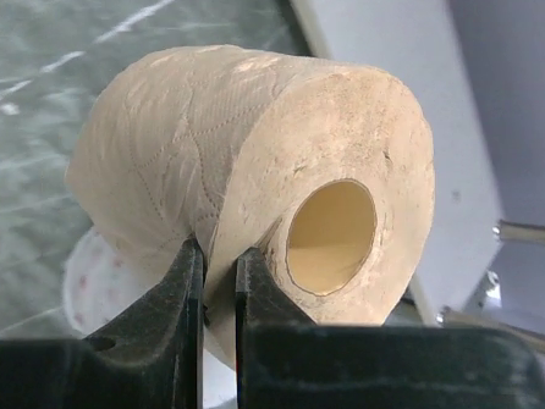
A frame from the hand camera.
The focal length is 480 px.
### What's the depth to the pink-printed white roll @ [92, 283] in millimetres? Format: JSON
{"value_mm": 341}

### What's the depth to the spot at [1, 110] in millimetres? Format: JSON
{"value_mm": 295}

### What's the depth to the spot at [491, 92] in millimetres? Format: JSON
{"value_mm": 599}

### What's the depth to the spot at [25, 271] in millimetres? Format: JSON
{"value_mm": 313}

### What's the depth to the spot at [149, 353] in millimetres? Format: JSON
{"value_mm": 67}

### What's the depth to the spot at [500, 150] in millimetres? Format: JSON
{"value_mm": 645}

